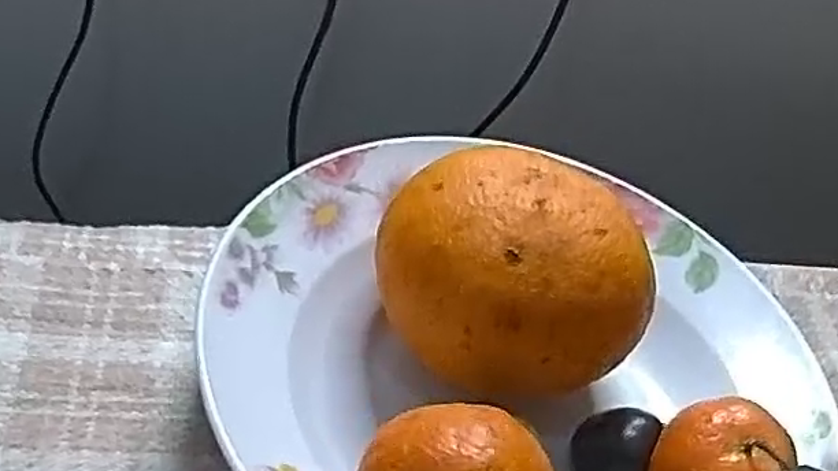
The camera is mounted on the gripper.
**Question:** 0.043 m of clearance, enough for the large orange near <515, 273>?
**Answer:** Nope.

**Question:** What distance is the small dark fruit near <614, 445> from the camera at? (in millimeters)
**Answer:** 207 mm.

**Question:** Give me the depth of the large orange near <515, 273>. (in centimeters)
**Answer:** 19.2 cm.

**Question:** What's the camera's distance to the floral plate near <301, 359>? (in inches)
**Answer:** 8.3 in.

